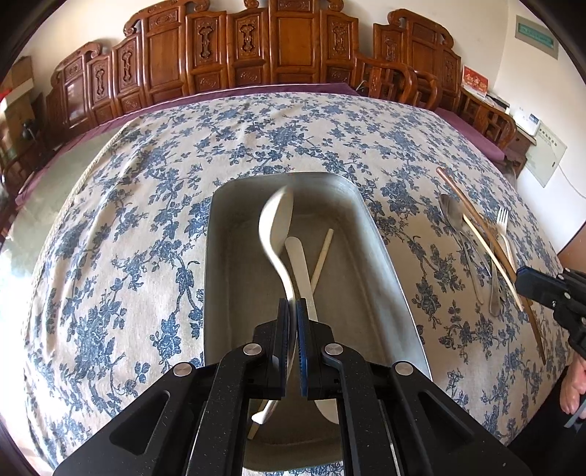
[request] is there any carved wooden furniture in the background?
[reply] yes, there's carved wooden furniture along the back.
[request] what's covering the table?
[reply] it's covered with a cloth that has a blue floral pattern on a pale background.
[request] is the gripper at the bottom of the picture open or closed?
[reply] it looks closed or nearly closed
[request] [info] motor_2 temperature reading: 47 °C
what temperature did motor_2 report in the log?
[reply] motor_2 reported 47 °C.
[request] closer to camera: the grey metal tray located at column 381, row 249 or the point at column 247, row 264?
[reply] When the grey metal tray located at column 381, row 249 and the point at column 247, row 264 are compared by distance to the camera, the closer is the grey metal tray located at column 381, row 249.
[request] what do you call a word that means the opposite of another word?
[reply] an antonym
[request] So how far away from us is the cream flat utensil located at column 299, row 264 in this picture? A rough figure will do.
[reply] The range from the camera to the cream flat utensil located at column 299, row 264 is 18cm.
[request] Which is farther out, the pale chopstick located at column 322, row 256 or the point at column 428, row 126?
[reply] Of the pair the pale chopstick located at column 322, row 256 and the point at column 428, row 126, the one farther out is the point at column 428, row 126.
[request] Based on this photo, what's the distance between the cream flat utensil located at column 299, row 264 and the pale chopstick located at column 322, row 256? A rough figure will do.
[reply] The vector from the cream flat utensil located at column 299, row 264 to the pale chopstick located at column 322, row 256 has a length of 3cm.
